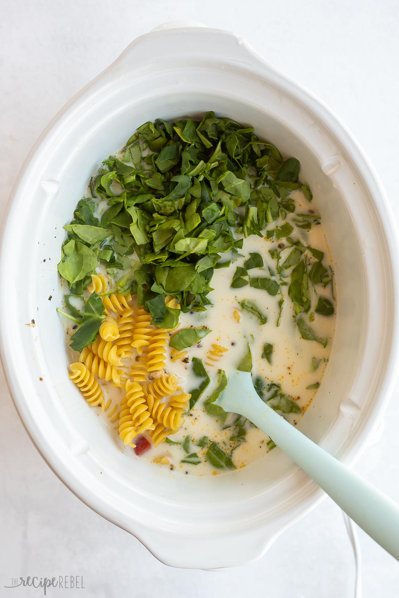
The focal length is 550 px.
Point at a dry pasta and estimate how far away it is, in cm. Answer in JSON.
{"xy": [87, 384], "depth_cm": 39.2}
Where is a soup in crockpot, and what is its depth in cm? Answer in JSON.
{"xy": [196, 291], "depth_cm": 38.4}
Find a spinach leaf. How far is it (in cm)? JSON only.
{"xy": [88, 323], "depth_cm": 38.8}
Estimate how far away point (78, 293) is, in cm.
39.7
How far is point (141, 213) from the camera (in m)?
0.390
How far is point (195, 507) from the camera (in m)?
0.381
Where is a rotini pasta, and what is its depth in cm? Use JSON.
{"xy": [138, 406], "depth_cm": 38.7}
